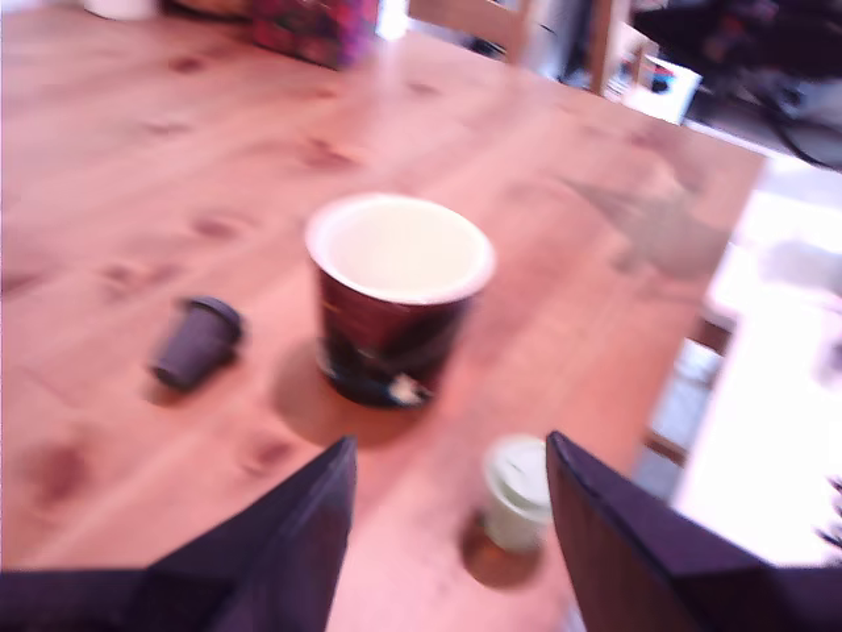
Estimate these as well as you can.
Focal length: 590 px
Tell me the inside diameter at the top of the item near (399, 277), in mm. 77
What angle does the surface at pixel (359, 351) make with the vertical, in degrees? 5
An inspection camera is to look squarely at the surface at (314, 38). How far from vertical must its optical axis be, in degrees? 87
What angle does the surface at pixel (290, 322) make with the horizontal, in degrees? 0
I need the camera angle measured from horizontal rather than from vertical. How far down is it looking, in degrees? 41
